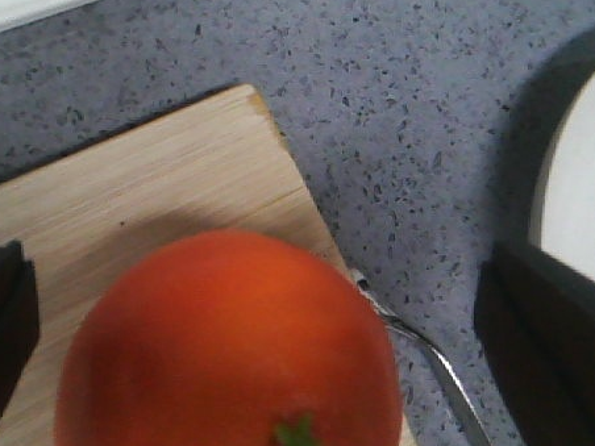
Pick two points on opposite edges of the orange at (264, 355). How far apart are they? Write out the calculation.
Physical span ≈ 6.5 cm
Endpoints: (67, 355), (391, 355)
Apparent span = 391 - 67 = 324 px
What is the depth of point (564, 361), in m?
0.079
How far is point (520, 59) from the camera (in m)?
0.237
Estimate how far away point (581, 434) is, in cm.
7.5
